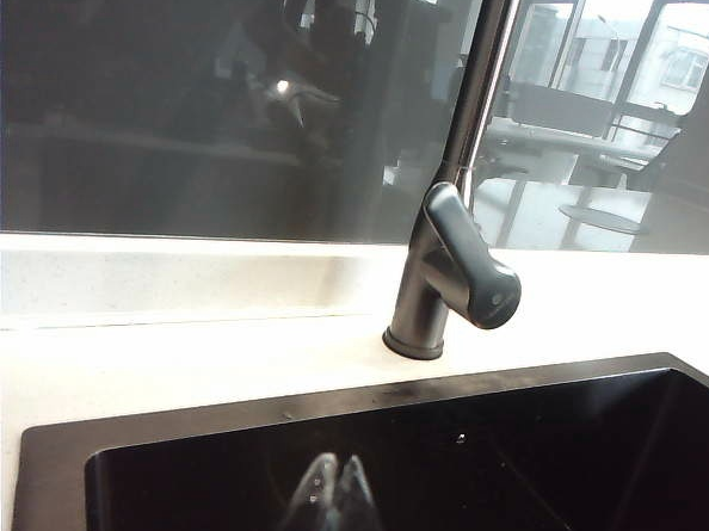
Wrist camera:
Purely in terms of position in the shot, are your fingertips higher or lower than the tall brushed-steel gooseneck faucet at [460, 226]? Lower.
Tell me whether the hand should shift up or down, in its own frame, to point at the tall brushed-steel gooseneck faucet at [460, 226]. Down.
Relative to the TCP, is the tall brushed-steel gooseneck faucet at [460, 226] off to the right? Yes.
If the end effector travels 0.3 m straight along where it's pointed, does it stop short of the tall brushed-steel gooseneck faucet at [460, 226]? No.
